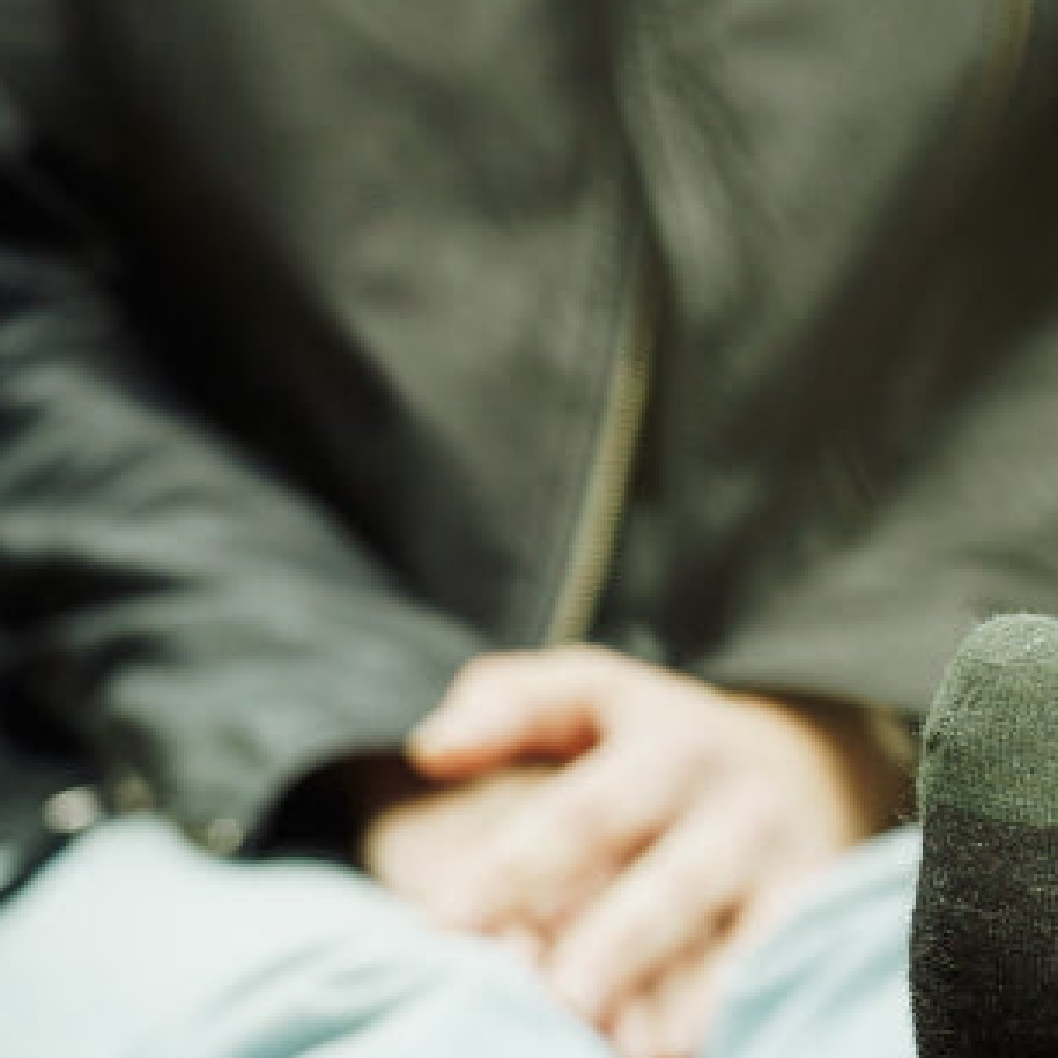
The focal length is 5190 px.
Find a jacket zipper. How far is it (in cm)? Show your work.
Location: (608, 459)
Opposite edges: (570, 640), (650, 237)
Size in pixels = √((650 − 570)² + (640 − 237)²) = 411 px
Real size ≈ 13.6 cm
Depth = focal length × real size / size in pixels = 5190 × 13.6 / 411 = 171.7 cm
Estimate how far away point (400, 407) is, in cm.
173.4
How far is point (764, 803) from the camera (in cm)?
158.5
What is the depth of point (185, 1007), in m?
1.519
